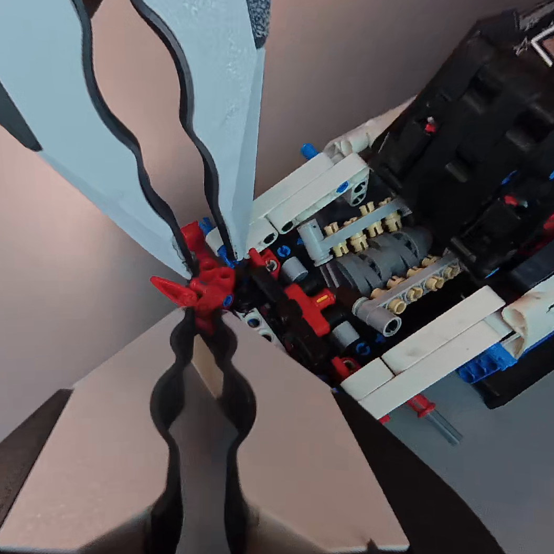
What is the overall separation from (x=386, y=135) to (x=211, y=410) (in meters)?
0.12

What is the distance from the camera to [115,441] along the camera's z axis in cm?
7.4

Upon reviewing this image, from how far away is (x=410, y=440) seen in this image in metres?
0.17

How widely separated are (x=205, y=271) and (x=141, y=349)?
0.185 ft

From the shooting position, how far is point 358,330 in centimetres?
15.9

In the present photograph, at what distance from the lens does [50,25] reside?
0.338ft

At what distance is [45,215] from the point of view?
20.3 cm

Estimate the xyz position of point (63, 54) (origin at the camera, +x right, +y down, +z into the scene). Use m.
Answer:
(-0.053, -0.052, 0.106)

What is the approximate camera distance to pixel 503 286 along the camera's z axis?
0.15 m

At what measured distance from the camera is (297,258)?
17.0cm

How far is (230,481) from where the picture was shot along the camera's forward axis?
7.2 centimetres

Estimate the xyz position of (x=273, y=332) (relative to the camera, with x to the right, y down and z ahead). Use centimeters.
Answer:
(-0.2, 2.2, 15.8)

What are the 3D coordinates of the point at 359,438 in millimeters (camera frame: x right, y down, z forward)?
(16, 33, 83)

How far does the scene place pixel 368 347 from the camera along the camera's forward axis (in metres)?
0.15
